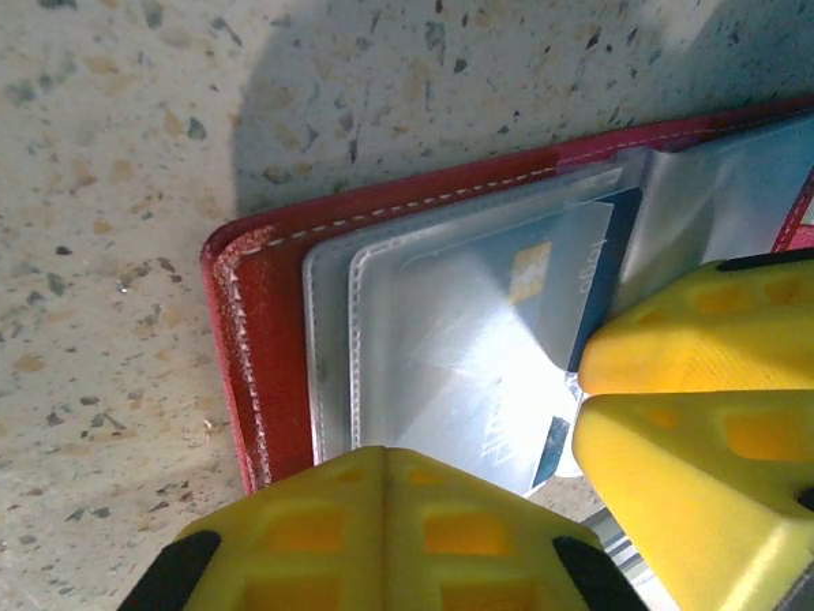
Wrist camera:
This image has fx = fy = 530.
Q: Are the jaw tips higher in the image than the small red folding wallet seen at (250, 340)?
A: no
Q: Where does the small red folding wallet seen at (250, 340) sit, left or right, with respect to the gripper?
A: left
